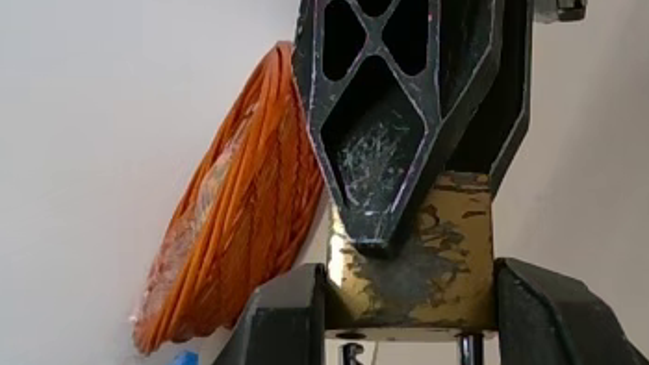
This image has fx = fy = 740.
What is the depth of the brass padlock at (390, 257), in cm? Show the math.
Real span ≈ 2.1 cm
Endpoints: (330, 259), (492, 256)
Apparent span = √((492 - 330)² + (259 - 256)²) = 162 px
Distance = focal length · real span / apparent span = 740 · 2.1 / 162 = 9.6 cm
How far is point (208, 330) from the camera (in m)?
0.555
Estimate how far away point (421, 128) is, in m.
0.095
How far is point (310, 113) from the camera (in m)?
0.100
